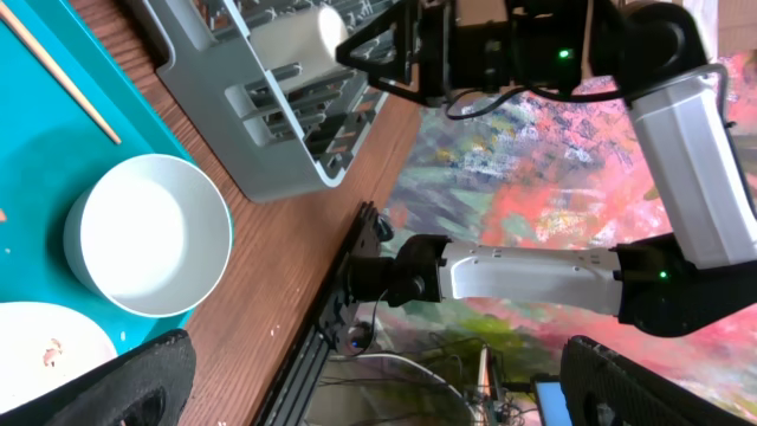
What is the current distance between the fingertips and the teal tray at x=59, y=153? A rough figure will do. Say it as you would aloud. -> Twenty-nine centimetres
